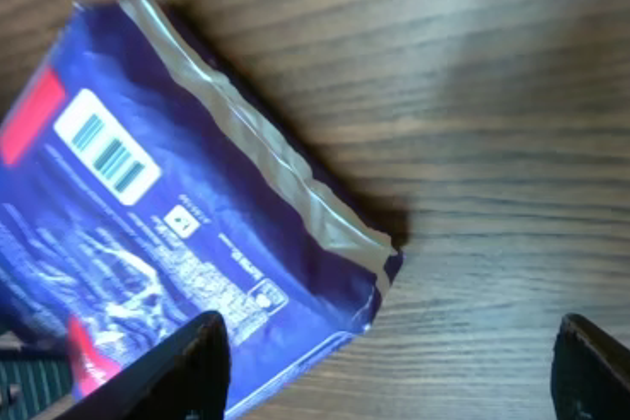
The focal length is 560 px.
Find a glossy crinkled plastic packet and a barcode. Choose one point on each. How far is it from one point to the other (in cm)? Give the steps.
Glossy crinkled plastic packet: pixel (144, 212), depth ≈ 16.4 cm
Barcode: pixel (91, 128), depth ≈ 16.0 cm
Offset in the image plane ≈ 2.8 cm
Depth offset = 16.4 − 16.0 = 0.4 cm
Total distance = √(offset in the image plane² + depth offset²) = √(2.8² + 0.4²) = 2.8 cm
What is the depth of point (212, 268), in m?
0.165
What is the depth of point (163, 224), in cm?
16.4
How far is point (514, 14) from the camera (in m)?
0.172
